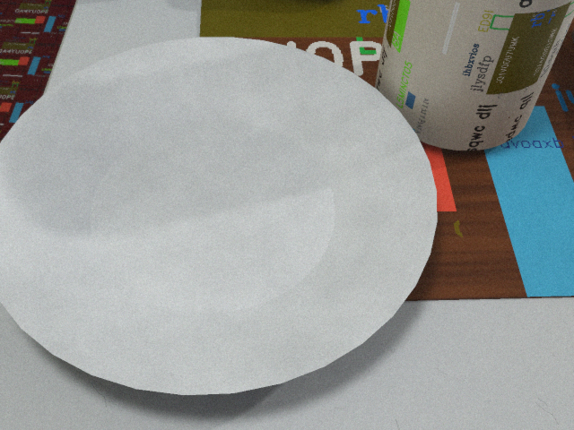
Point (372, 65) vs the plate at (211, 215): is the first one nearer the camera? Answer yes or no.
No
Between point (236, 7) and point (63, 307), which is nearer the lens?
In this photo, of point (63, 307) and point (236, 7), the one closer to the camera is point (63, 307).
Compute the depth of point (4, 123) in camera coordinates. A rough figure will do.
In this image, the depth of point (4, 123) is roughly 160 centimeters.
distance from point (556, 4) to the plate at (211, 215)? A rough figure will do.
The distance separating point (556, 4) and the plate at (211, 215) is roughly 15 centimeters.
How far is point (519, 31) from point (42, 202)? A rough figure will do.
The real-world distance between point (519, 31) and point (42, 202) is approximately 19 centimeters.
